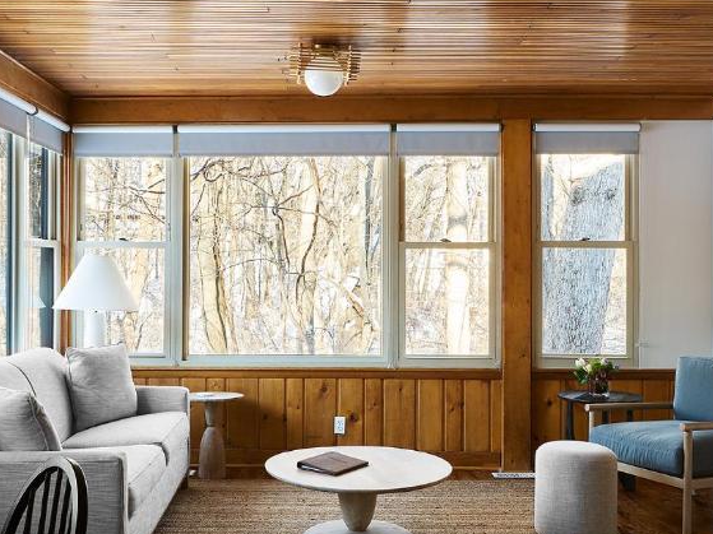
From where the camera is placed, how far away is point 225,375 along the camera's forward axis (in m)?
5.69

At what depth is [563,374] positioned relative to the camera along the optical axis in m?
5.76

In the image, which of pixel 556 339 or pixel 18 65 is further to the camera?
pixel 556 339

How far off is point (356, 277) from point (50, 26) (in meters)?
2.57

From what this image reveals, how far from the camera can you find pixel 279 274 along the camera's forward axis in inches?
231

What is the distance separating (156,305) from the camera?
5846mm

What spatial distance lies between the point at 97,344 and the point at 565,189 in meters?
3.14

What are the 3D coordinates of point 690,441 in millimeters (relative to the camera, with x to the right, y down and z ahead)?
(1612, 845, 4352)

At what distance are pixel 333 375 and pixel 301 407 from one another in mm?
291

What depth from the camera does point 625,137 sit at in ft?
19.0

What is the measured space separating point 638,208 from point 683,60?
1.22 metres

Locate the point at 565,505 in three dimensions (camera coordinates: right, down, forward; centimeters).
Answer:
(98, 112, 422)

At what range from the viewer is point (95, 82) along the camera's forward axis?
533 cm

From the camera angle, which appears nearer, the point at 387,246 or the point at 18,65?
the point at 18,65

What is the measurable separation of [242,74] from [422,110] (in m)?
1.27

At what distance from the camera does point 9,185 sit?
4963 mm

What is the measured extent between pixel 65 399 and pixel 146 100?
214 centimetres

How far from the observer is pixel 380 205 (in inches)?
232

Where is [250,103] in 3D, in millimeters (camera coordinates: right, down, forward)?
(-689, -1060, 5755)

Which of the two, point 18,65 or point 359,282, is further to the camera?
point 359,282

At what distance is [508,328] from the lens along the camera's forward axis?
18.8ft
